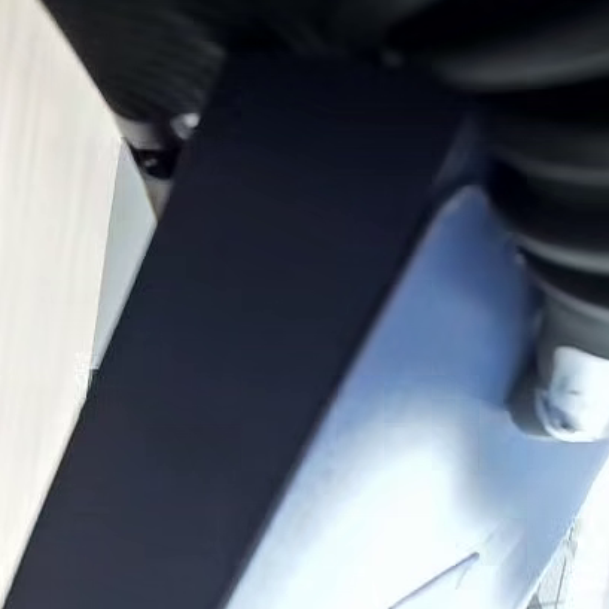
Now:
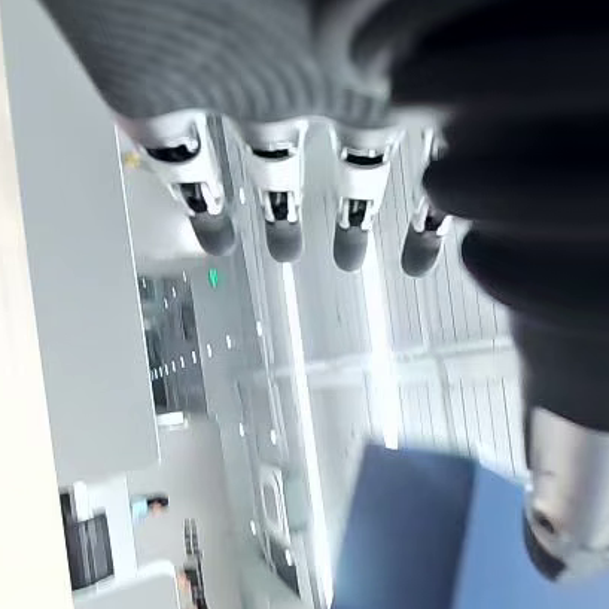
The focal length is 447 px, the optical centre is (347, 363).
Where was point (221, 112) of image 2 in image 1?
moved
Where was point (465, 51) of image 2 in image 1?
on the gripper
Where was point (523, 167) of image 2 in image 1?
on the gripper
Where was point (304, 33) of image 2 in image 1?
moved
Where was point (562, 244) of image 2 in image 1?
on the gripper
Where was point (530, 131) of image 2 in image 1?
on the gripper
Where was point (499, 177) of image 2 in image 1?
on the gripper
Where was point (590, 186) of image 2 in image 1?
on the gripper
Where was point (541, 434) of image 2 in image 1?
on the gripper
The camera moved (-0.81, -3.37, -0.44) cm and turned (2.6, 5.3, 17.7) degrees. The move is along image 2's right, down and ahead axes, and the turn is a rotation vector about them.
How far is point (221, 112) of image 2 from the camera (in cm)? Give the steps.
In image 1: it moved, so can't triangulate
Depth ≈ 7.4 cm
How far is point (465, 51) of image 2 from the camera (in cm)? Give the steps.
In image 1: it moves with the camera, so can't triangulate
Depth ≈ 4.4 cm
